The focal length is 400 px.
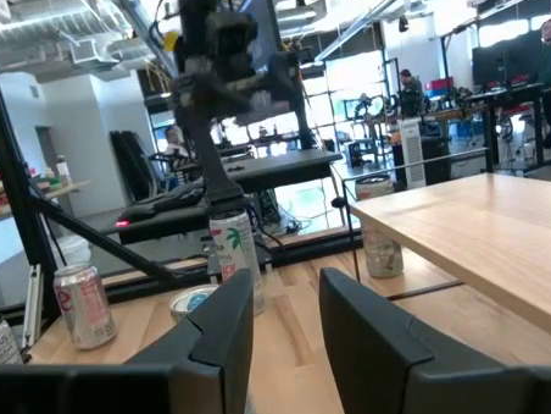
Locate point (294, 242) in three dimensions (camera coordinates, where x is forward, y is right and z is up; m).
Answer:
(0.844, 0.039, -0.075)

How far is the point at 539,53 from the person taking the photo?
3783 mm

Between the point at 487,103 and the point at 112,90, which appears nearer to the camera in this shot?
the point at 487,103

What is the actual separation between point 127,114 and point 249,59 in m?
4.877

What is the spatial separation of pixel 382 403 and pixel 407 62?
556.1 cm

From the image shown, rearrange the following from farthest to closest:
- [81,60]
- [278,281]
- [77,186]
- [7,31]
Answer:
[81,60], [7,31], [77,186], [278,281]

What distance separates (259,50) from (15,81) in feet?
14.703

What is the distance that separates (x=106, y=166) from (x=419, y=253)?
5.090 m

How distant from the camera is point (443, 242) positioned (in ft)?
1.083

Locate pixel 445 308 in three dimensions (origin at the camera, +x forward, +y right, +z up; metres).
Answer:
(0.511, 0.215, -0.129)

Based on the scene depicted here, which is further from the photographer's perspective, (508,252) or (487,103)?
(487,103)

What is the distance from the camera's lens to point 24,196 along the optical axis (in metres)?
0.686

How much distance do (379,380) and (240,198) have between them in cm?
67.9

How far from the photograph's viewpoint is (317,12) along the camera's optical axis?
16.293 feet

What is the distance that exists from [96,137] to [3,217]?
9.875ft

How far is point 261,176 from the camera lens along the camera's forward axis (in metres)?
1.191

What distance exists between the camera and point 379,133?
16.270ft

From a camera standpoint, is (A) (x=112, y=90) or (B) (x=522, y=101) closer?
(B) (x=522, y=101)

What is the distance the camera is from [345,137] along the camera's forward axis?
502.2 centimetres

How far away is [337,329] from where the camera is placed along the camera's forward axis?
90mm

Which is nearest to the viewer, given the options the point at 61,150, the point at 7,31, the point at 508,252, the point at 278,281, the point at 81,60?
the point at 508,252

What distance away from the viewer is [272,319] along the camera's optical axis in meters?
0.568

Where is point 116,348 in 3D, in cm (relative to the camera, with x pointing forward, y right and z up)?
(56.4, -23.4, -20.8)
